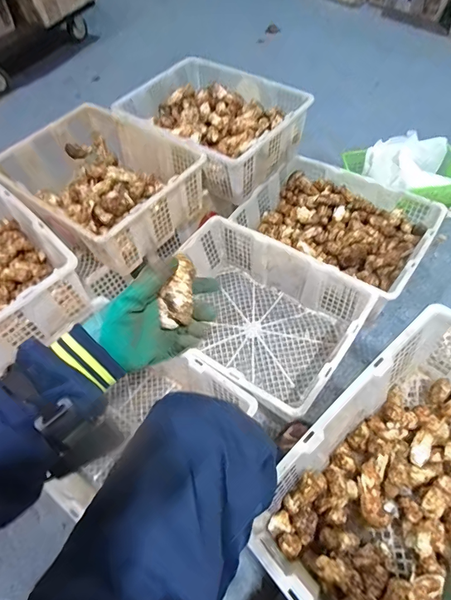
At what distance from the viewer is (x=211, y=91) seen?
1119 millimetres

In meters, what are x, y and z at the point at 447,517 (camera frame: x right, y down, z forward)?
(0.336, 0.328, 0.569)

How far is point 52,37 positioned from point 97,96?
1.028ft

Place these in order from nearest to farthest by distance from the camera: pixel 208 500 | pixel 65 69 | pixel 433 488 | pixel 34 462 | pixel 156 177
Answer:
pixel 34 462, pixel 208 500, pixel 433 488, pixel 156 177, pixel 65 69

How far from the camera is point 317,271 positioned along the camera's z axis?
2.997ft

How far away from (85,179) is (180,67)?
44.6 cm

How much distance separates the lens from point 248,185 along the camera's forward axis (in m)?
1.010

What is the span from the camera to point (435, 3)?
1.668 metres

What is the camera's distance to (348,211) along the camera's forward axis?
1040mm

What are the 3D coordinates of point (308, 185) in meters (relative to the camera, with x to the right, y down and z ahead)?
(0.238, -0.329, 1.102)

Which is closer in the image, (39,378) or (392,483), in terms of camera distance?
(39,378)

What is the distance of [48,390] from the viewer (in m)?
0.345

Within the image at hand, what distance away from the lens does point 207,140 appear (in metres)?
1.038

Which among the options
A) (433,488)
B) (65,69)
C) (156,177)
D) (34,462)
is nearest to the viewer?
(34,462)

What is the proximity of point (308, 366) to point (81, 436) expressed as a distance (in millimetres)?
643

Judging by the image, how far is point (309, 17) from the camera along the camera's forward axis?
1.923m

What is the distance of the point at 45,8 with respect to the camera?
5.280ft

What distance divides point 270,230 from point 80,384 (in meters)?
0.816

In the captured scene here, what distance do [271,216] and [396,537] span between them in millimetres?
808

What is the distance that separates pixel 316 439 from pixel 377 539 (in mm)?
199

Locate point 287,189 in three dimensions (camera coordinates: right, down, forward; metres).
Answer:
(0.184, -0.328, 1.143)

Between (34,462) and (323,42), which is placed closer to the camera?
(34,462)
